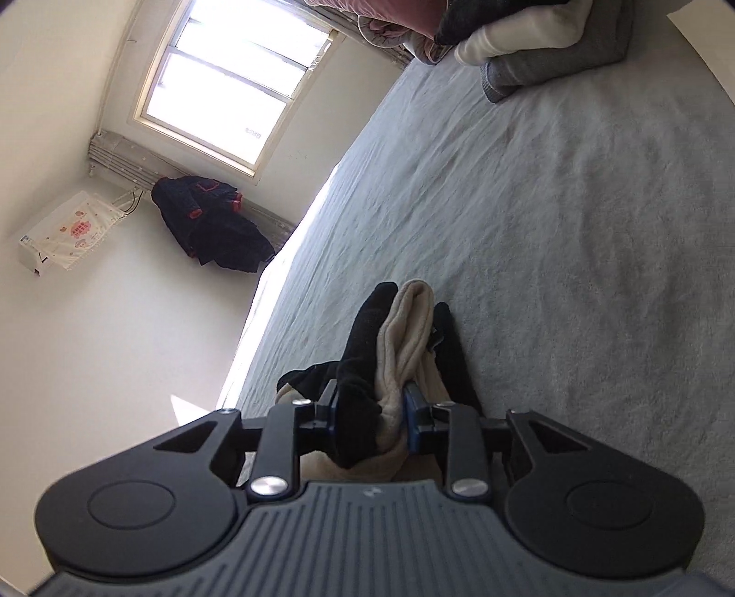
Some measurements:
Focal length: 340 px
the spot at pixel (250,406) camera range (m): 0.7
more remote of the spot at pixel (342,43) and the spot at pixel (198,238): spot at pixel (198,238)
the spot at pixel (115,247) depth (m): 2.1
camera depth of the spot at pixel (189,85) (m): 2.2
